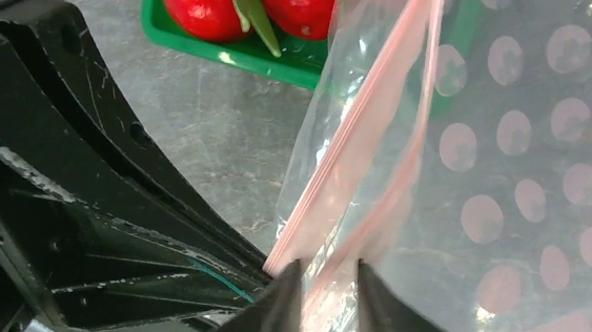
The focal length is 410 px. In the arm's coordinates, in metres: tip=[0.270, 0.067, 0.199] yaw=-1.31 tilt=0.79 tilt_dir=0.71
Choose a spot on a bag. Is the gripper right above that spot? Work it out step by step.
Bag: at (482, 156)
Where the gripper would land: (332, 270)
Gap right in the image: about 0.038 m
Gap up in the image: about 0.037 m
Image right, in the arm's axes = (cos(yaw), sin(yaw)) = (cos(-1.31), sin(-1.31)) = (0.258, -0.966)
Image up, in the arm's axes = (-sin(yaw), cos(yaw)) = (0.966, 0.258)
Move = gap right * image right + gap up * image up = 0.038 * (0.258, -0.966) + 0.037 * (0.966, 0.258) = (0.046, -0.027) m
Target = tip + move = (0.270, 0.067) + (0.046, -0.027) = (0.316, 0.040) m
Distance to move = sqrt(0.046^2 + (-0.027)^2) = 0.053 m
Lined up (within 0.02 m)? 0.053 >= 0.02, so no
